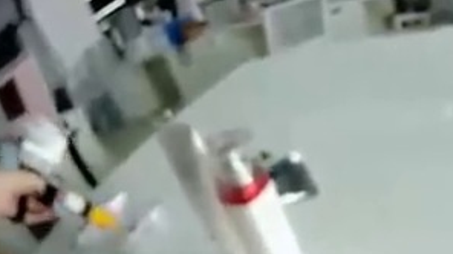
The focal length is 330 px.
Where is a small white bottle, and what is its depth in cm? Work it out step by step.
Position in the image: (256, 213)
Endpoints: (231, 227), (282, 206)
Apparent span = √((282 − 231)² + (227 − 206)²) = 55 px
Actual span ≈ 4.7 cm
Distance from the camera = focal length × actual span / apparent span = 330 × 4.7 / 55 = 28.2 cm
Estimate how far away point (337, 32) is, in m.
2.22
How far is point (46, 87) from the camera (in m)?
0.68
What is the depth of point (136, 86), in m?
3.58
